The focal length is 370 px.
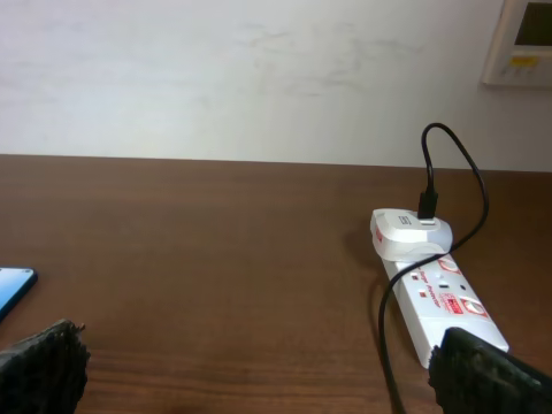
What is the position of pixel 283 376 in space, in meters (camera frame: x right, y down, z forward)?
(0.005, 0.127, 0.279)

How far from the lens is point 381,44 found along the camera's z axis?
543mm

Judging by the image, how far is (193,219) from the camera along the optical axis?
46.2 cm

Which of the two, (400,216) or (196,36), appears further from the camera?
(196,36)

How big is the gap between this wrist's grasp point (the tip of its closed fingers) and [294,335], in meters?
0.231

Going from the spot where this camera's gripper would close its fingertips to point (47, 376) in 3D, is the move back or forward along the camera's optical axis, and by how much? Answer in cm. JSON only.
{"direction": "back", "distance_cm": 1.7}

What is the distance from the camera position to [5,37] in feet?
1.720

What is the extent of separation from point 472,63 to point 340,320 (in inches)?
17.73

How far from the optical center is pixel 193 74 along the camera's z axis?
55.8 centimetres

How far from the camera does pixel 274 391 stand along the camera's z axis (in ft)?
0.880

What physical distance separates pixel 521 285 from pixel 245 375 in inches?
11.65

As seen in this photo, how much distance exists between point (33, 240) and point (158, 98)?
0.280 meters

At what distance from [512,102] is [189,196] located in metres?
0.515

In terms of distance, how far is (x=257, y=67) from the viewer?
1.821 feet

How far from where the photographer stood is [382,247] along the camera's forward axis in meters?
0.368

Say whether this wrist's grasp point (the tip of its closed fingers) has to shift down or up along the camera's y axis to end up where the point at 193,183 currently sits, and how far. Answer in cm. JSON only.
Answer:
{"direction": "up", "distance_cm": 6.9}

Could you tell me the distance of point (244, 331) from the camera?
0.313 metres

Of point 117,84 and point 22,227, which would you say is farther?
point 117,84

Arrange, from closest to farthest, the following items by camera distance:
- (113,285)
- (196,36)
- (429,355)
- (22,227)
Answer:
(429,355), (113,285), (22,227), (196,36)

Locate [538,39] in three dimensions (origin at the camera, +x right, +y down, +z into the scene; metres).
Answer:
(0.368, -0.235, 0.531)

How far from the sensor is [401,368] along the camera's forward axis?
292 mm

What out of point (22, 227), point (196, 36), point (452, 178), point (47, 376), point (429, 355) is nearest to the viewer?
point (47, 376)

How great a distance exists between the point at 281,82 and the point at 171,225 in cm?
27.8

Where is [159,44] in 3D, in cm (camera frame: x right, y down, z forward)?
(-17.0, -23.7, 53.5)

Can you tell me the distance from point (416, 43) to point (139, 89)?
418mm

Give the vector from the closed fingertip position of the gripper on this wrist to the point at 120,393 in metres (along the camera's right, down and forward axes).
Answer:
(-0.106, 0.097, 0.163)

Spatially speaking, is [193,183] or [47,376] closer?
[47,376]
